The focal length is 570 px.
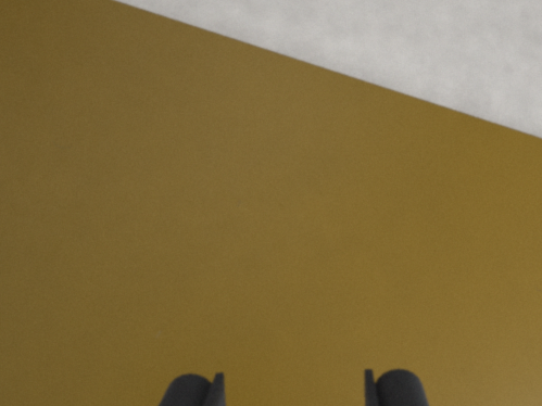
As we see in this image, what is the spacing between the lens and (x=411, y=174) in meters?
0.321

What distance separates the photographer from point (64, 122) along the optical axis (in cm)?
31.5

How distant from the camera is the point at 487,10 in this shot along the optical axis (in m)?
1.417

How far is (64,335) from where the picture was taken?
28.4cm

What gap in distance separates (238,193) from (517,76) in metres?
1.272

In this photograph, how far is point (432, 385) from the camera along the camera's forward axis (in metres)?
0.288

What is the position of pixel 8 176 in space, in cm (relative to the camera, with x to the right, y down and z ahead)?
(-13.3, -1.4, 30.5)

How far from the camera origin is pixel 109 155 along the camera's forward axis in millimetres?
312

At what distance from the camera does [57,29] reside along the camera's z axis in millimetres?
331

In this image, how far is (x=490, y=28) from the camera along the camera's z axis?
4.598 ft

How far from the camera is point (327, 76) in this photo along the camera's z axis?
33.5 cm

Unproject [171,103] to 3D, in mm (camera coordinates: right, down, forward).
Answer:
(-55, -55, 323)

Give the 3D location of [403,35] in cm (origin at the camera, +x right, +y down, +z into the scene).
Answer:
(32.8, -41.6, 137.5)
